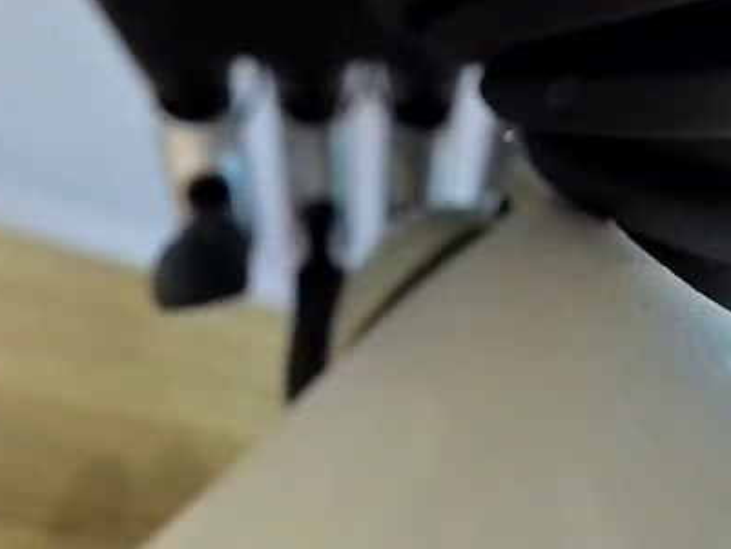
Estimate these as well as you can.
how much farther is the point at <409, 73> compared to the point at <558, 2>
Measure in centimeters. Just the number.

4.0

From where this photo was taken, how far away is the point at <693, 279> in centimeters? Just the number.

7.8

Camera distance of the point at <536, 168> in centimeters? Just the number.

7.9

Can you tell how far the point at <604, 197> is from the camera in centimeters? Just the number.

7.5

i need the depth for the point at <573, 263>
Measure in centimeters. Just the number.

7.3

